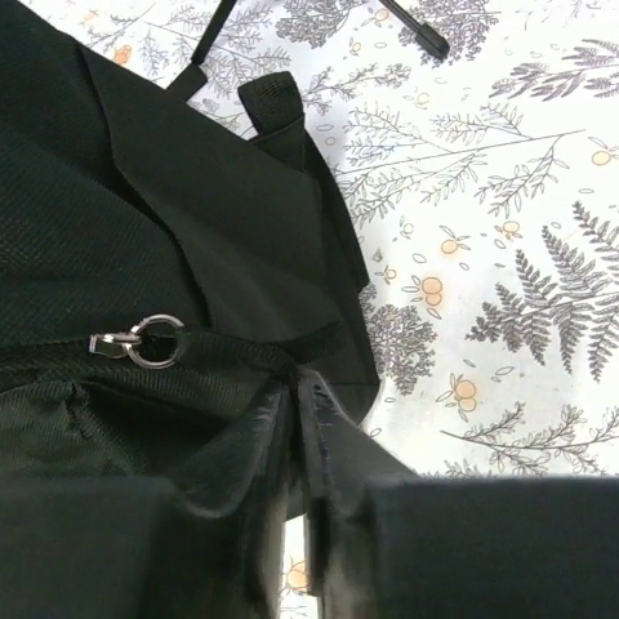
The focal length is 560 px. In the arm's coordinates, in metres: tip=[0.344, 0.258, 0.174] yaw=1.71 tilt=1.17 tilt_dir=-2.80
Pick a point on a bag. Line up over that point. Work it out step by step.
Bag: pixel (50, 265)
Spot straight below the gripper: (430, 421)
Offset right in the picture ≈ -0.042 m
Offset up in the picture ≈ 0.025 m
Picture right, in the arm's axes = (cos(yaw), sin(yaw)) = (cos(1.71), sin(1.71)) = (-0.139, 0.990)
Picture up, in the arm's axes = (-sin(yaw), cos(yaw)) = (-0.990, -0.139)
Move = offset right * picture right + offset up * picture up = -0.042 * (-0.139, 0.990) + 0.025 * (-0.990, -0.139) = (-0.019, -0.045) m
Target = tip + move = (0.344, 0.258) + (-0.019, -0.045) = (0.325, 0.213) m
Length of the move = sqrt((-0.019)^2 + (-0.045)^2) = 0.049 m
Lined up before the move (within 0.02 m)? 0.049 >= 0.02, so no
